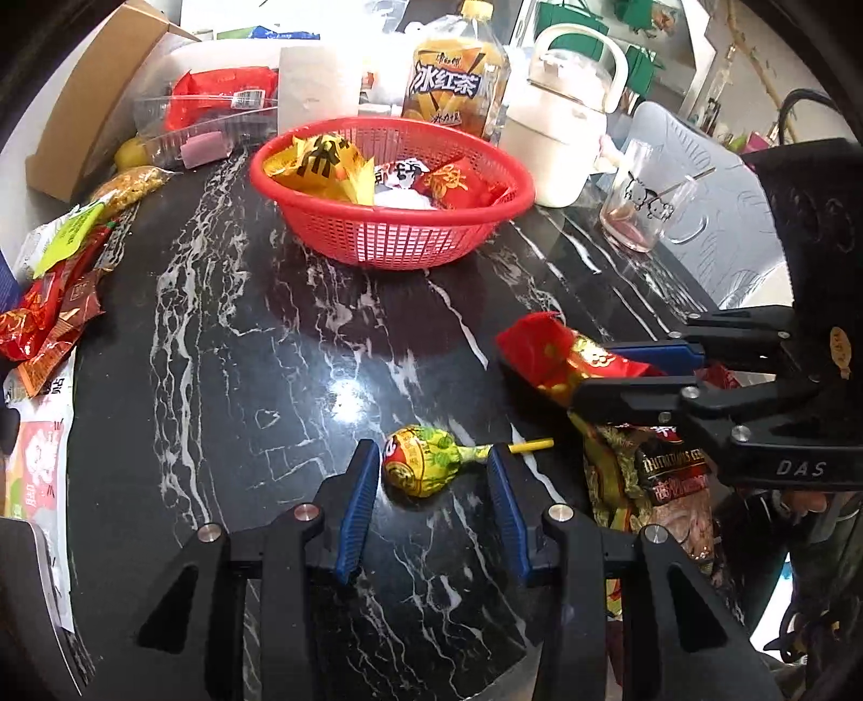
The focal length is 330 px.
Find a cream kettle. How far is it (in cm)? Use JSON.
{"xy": [555, 120], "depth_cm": 20.8}
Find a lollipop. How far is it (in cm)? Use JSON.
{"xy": [424, 458], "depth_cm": 10.6}
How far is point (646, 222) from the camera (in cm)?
25.7
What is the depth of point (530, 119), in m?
0.219
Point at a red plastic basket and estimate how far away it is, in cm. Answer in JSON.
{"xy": [376, 237], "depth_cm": 14.3}
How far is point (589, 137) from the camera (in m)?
0.214
